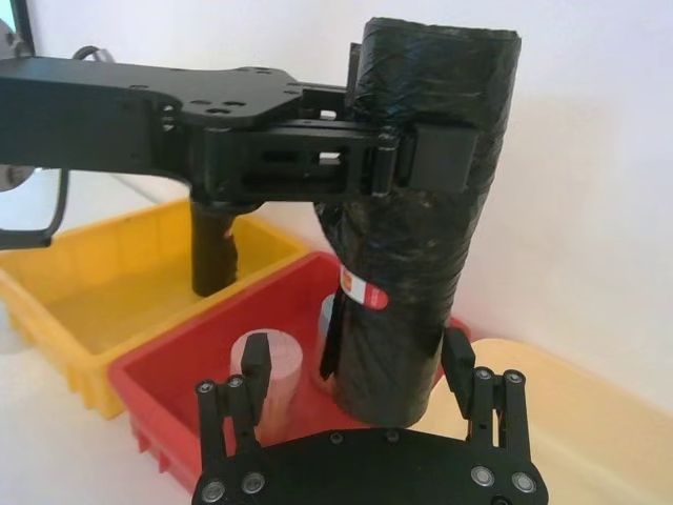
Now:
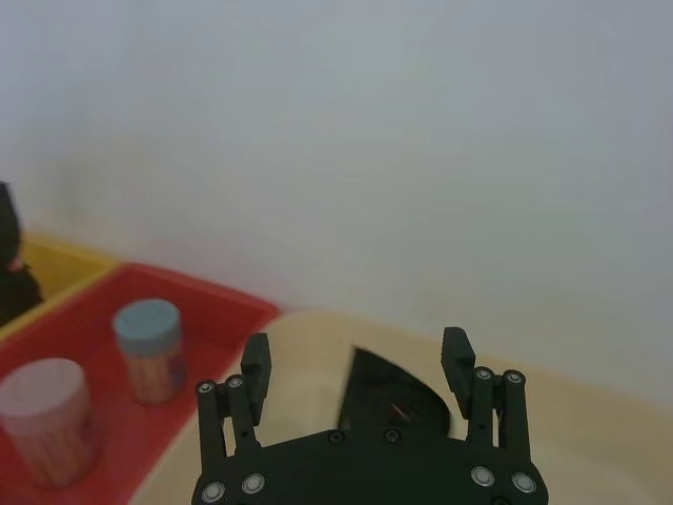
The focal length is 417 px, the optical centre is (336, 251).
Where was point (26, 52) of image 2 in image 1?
[282, 44]
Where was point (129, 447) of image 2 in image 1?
[313, 430]
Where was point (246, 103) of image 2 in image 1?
hidden
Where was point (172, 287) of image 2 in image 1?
hidden
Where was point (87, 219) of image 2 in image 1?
[287, 202]
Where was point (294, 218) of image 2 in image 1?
[514, 240]
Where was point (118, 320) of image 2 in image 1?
[325, 306]
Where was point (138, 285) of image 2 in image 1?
[324, 274]
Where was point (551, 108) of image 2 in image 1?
out of view
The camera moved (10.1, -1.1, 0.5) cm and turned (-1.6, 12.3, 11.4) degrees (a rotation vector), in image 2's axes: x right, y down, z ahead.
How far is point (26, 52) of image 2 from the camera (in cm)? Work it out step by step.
In image 1: (282, 44)
Lens distortion: small
Corrected for the turn = (282, 44) rotated by (1.6, -12.3, -11.4) degrees = (140, 41)
Disparity in x = 140 - 26 = 114 px
Pixels from centre = 140 - 336 = -196 px
Depth = (focal length × move right - pixels from centre × move ahead) / disparity = (417 × 10.1 - (-196) × 0.5) / 114 = (4211.7 - (-98)) / 114 = 4309.7 / 114 = 37.8 cm
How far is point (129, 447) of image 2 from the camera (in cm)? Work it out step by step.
In image 1: (313, 430)
Lens distortion: small
Corrected for the turn = (313, 430) rotated by (1.6, -12.3, -11.4) degrees = (258, 431)
Disparity in x = 258 - 129 = 129 px
Pixels from centre = 258 - 336 = -78 px
Depth = (focal length × move right - pixels from centre × move ahead) / disparity = (417 × 10.1 - (-78) × 0.5) / 129 = (4211.7 - (-39)) / 129 = 4250.7 / 129 = 33.0 cm
